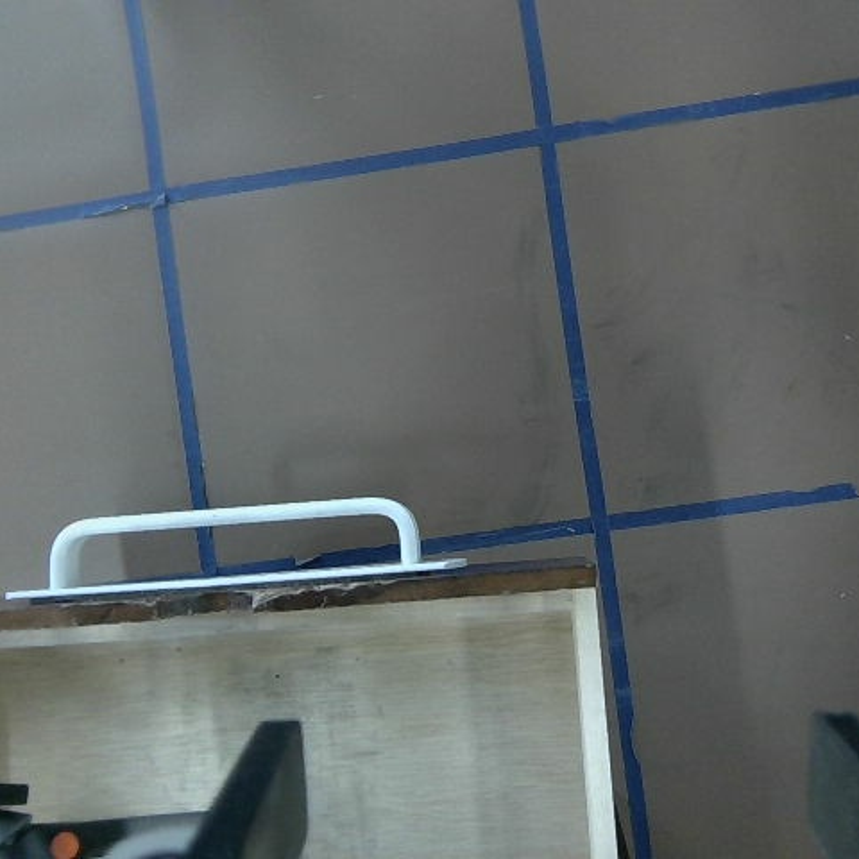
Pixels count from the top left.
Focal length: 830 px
In the pointing direction, the distance still to close between the jaws and the handle at 68,541 is 218 millimeters.
Compared with the fingertips, the handle at 68,541 sits off to the side by 204 millimeters to the left.
